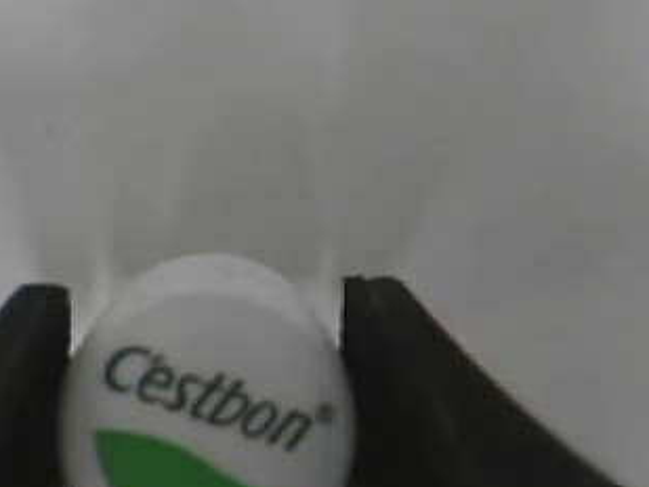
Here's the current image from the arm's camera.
Q: Is point (x=343, y=456) more than 5.5 centimetres from where the picture was taken?
a) No b) Yes
A: b) Yes
Q: How far back from the lens is the white cap @ (x=204, y=418)?
a) 6 centimetres b) 11 centimetres
A: b) 11 centimetres
Q: What's the distance between the white cap @ (x=204, y=418) and point (x=633, y=315)? Report lengths in cm. No need to be exact.
A: 6 centimetres
Q: What depth would a depth sensor at the camera report for point (x=223, y=95)?
a) 8 centimetres b) 12 centimetres c) 18 centimetres
A: b) 12 centimetres
Q: Checking: how far is point (x=326, y=231) from point (x=232, y=483)?
a) 7 centimetres b) 2 centimetres c) 3 centimetres
A: c) 3 centimetres
